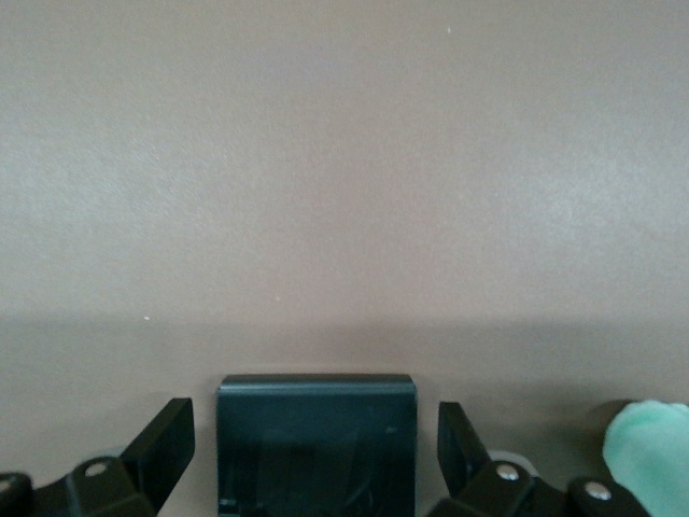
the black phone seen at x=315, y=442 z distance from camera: 150 mm
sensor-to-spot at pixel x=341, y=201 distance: 164 mm
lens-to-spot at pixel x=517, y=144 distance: 166 mm
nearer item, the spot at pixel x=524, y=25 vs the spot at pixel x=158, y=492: the spot at pixel x=158, y=492
